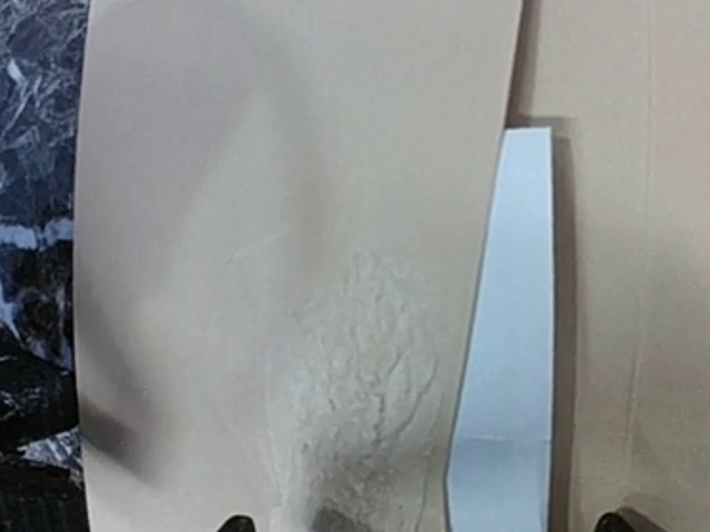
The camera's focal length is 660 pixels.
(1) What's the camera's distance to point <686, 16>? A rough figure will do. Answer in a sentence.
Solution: Its depth is about 8 centimetres.
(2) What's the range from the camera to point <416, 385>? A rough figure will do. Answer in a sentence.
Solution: The camera is 10 centimetres from point <416, 385>.
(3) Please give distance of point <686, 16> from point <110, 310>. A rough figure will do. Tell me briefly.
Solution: Close to 12 centimetres.
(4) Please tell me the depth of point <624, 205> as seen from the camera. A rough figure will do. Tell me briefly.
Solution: Estimated at 9 centimetres.
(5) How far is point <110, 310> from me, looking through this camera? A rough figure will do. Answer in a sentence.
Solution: Point <110, 310> sits about 13 centimetres away.
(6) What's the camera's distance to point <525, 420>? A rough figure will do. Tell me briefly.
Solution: 9 centimetres from the camera.
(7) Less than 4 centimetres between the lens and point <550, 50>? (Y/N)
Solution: N
